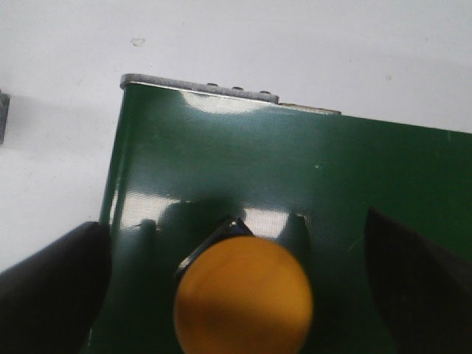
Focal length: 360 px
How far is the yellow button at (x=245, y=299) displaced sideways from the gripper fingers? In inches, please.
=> 0.1 in to the right.
